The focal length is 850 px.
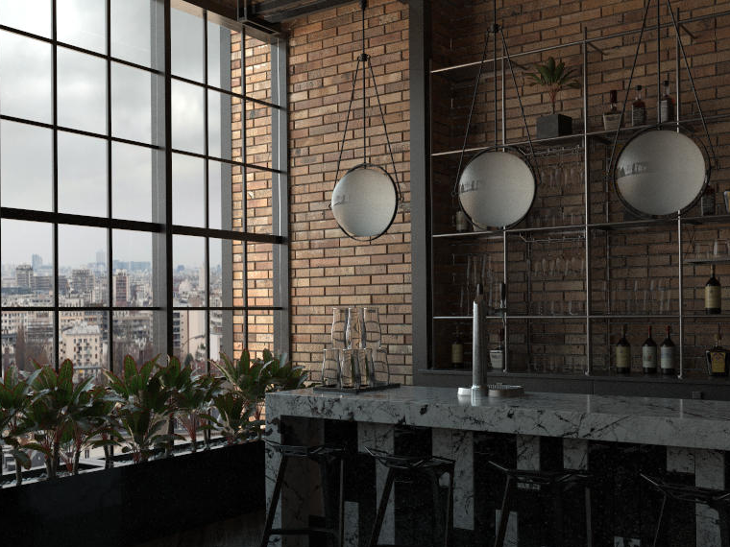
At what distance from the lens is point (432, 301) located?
5.94 m

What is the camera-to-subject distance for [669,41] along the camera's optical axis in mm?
5430

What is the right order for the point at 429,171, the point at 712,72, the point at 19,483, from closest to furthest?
the point at 19,483 → the point at 712,72 → the point at 429,171

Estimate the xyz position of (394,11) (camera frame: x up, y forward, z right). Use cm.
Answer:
(188, 618, 21)

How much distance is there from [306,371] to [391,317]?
773 millimetres

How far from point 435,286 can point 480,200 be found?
92.2 inches

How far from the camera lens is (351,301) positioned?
20.7ft

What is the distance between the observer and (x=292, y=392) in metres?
4.24

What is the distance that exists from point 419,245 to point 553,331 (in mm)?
1100

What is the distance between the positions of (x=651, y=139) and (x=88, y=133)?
343 cm

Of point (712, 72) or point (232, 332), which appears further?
point (232, 332)

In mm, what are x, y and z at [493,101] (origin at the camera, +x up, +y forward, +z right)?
(1234, 6151, 919)

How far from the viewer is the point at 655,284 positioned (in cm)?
511

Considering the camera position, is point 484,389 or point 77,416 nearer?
point 484,389

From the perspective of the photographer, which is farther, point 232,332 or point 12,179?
point 232,332

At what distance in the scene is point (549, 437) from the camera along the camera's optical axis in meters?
3.53

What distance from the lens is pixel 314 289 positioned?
6514 millimetres

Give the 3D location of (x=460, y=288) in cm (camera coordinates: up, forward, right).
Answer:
(-11, 596, 67)

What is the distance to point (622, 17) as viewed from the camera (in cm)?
562

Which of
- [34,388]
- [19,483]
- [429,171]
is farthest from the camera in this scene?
[429,171]

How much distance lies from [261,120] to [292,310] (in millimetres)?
1479

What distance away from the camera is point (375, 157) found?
20.4ft

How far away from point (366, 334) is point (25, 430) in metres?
1.79
